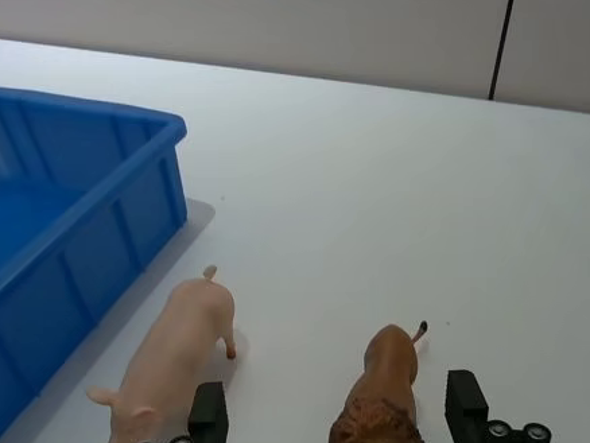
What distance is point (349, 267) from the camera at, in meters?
Approximately 0.323 meters.
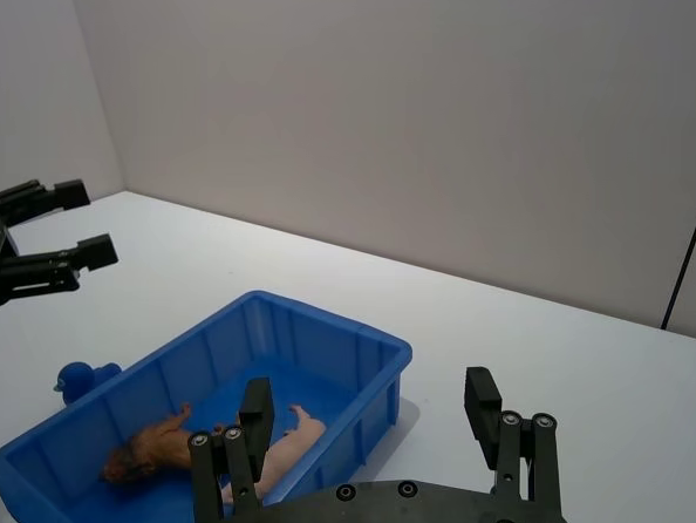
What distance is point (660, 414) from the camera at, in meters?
Approximately 0.371 meters.
